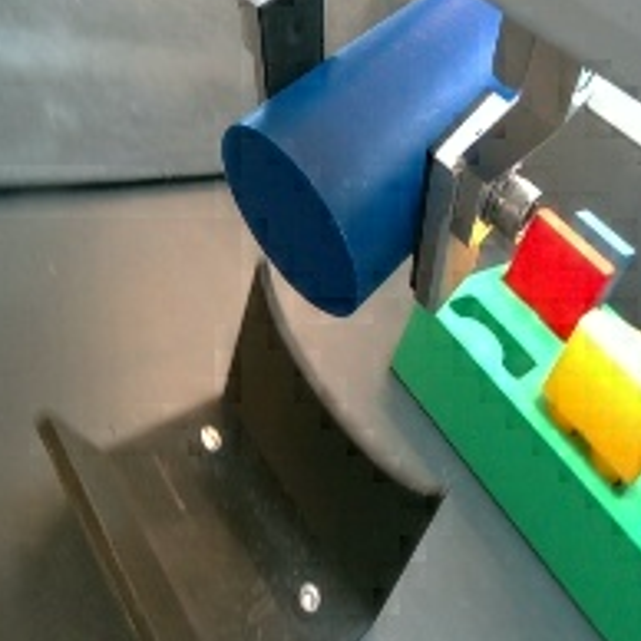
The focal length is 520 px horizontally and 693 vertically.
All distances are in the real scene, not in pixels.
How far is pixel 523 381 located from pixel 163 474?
0.223 metres

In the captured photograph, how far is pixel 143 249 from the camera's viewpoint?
1.156 ft

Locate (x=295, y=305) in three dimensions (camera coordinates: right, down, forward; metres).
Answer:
(-0.018, -0.008, 0.377)

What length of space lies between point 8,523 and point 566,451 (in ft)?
0.931

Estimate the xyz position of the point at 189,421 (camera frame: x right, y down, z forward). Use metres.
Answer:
(-0.067, 0.039, 0.269)

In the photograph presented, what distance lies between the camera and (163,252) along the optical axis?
0.357 metres

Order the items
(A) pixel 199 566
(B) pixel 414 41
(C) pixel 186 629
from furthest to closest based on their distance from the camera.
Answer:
(A) pixel 199 566
(C) pixel 186 629
(B) pixel 414 41

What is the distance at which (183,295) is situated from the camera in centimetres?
33.7

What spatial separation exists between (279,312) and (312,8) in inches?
5.31

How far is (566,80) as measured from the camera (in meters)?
0.085

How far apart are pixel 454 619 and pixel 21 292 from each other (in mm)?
266

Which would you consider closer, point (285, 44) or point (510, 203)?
point (510, 203)

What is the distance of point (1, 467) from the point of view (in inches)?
8.83

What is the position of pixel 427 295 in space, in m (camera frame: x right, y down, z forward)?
(0.027, -0.005, 0.127)

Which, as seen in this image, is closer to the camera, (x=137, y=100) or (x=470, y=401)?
(x=470, y=401)

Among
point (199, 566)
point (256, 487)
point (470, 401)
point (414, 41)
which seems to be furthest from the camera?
point (470, 401)

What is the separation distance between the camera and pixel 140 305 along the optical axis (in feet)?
1.038

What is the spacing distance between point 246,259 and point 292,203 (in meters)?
0.278

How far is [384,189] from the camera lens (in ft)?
0.369

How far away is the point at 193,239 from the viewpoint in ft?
1.247

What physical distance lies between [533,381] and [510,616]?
11.3cm

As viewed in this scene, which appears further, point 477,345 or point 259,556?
point 477,345

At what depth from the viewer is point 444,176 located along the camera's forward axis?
10.7cm
